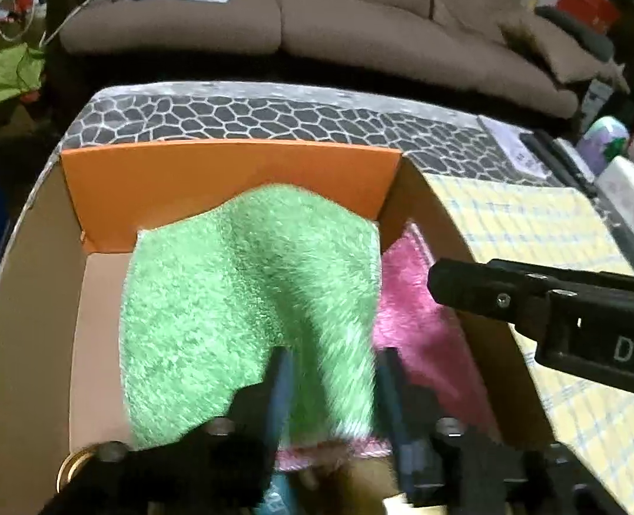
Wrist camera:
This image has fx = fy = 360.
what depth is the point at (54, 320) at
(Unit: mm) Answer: Around 173 mm.
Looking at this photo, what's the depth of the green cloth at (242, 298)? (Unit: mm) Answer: Estimated at 192 mm.
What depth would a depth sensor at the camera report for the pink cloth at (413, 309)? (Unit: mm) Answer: It's 203 mm away.
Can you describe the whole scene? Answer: A black gripper reaches over an open cardboard box holding a fuzzy green cloth and a shiny pink one. The box sits on a table with a grey stone-patterned covering and a pale yellow checked cloth to the right. A brown sofa with cushions is in the background.
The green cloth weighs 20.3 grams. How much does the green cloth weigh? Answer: The green cloth weighs 20.3 grams.
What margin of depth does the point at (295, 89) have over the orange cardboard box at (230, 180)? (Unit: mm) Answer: The point at (295, 89) is farther by 245 mm.
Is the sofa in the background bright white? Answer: No, the sofa is brown.
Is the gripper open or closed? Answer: It is open.
